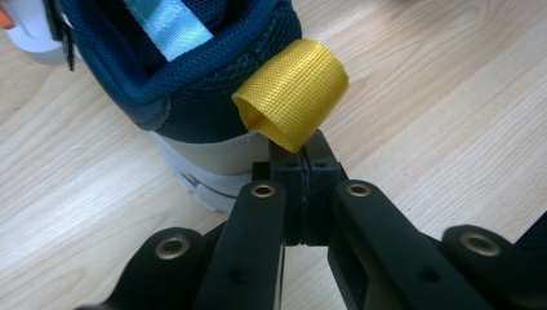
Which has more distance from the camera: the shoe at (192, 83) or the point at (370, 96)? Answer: point at (370, 96)
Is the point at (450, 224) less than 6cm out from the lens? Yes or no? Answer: no
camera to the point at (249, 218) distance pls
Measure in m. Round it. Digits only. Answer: 0.07
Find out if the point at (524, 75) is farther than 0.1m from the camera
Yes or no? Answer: yes
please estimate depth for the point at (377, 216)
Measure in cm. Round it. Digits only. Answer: 7
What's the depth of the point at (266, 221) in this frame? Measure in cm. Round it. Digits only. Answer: 7
